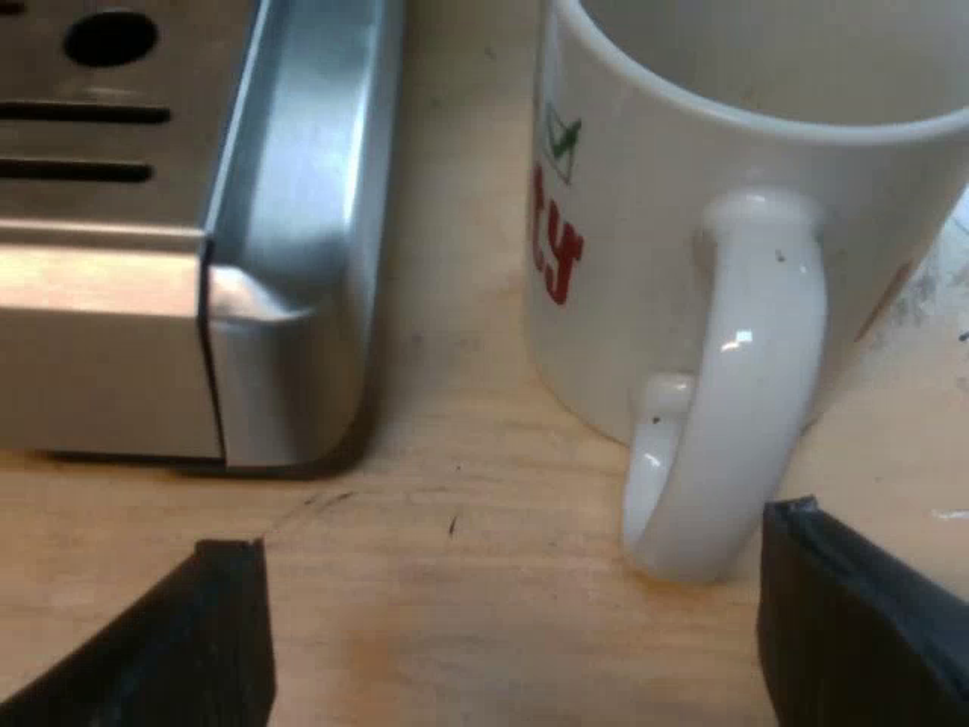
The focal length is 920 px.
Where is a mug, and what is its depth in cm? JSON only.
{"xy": [651, 227], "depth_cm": 15.5}
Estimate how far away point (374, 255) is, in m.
0.200
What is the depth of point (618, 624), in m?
0.192
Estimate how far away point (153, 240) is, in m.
0.165
